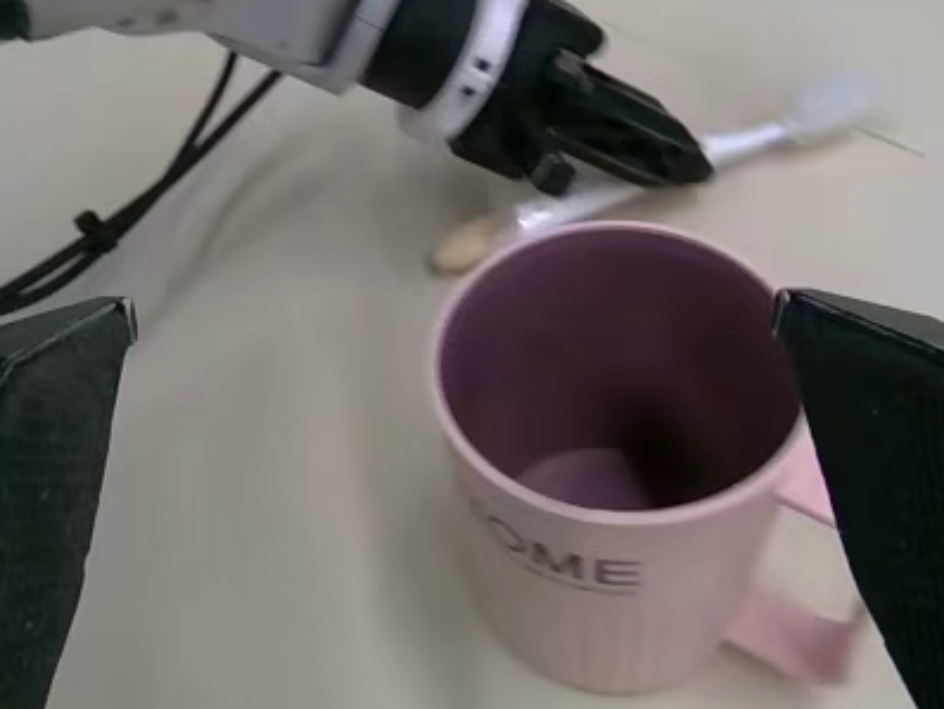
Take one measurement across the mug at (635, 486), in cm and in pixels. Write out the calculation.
Physical size: about 11.9 cm
Opposite edges: (564, 231), (689, 674)
Apparent size = sqrt((689 - 564)^2 + (674 - 231)^2) = 460 px
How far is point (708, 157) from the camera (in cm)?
36.7
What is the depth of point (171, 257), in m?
0.40
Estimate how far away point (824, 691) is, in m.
0.24
